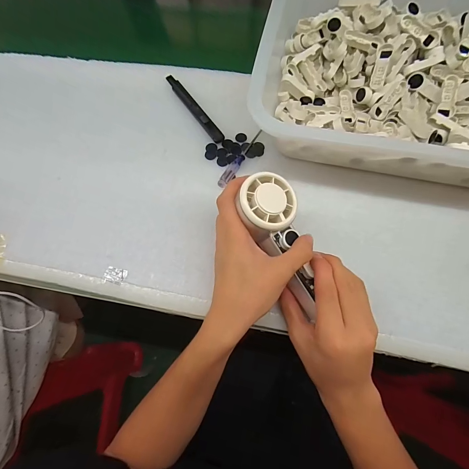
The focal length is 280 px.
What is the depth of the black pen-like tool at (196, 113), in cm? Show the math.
Opposite edges: (167, 76), (222, 142)
True size across the view ≈ 11.8 cm
Apparent size = sqrt((222 - 167)^2 + (142 - 76)^2) = 86 px
Distance = focal length * true size / apparent size = 280 * 11.8 / 86 = 38.4 cm
